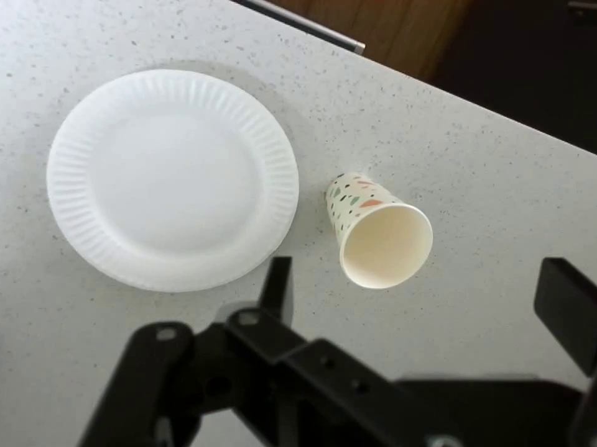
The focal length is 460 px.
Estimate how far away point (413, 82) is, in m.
0.44
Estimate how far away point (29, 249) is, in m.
0.42
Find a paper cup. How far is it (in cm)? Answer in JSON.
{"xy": [387, 246], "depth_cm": 42.6}
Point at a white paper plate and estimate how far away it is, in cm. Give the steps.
Position in the image: (175, 180)
Edge pixels: (46, 180), (298, 180)
Span in the image = 298 - 46 = 252 px
Actual span ≈ 21.7 cm
Distance = focal length * actual span / span in the image = 460 * 21.7 / 252 = 39.6 cm
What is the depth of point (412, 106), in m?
0.45
